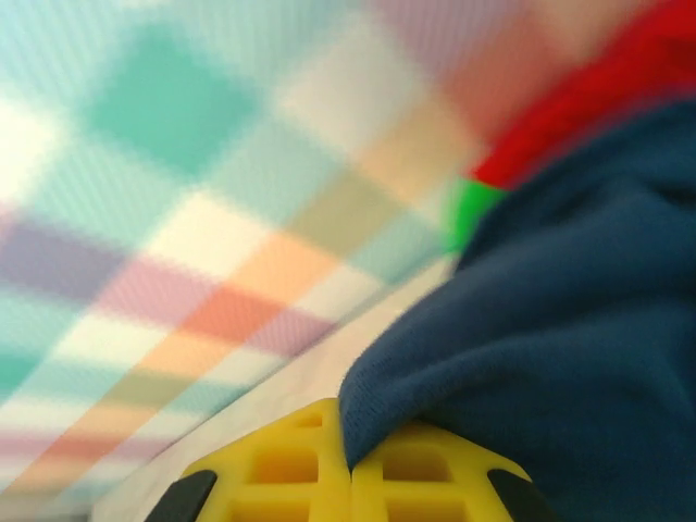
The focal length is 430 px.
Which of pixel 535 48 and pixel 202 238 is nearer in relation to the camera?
pixel 535 48

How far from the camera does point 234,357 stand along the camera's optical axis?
20.90 inches

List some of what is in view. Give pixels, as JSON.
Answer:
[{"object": "navy t-shirt", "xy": [566, 326]}]

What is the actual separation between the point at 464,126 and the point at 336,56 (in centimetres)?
13.2

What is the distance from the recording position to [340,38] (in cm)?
27.6

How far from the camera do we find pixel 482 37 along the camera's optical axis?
0.303m

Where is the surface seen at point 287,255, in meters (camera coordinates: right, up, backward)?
(-0.054, 0.007, -0.418)

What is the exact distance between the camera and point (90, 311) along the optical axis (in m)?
0.401

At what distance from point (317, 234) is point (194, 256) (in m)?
0.113

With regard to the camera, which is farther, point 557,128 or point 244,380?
point 244,380

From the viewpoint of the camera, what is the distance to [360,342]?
1.628 feet

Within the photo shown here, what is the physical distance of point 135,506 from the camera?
687 mm

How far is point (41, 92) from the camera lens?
251 millimetres

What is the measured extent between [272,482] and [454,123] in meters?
0.336

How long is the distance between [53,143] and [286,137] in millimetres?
153

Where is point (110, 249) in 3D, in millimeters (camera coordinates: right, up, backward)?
(-193, 11, -352)

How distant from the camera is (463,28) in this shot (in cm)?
29.4

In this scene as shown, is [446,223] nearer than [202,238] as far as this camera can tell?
No
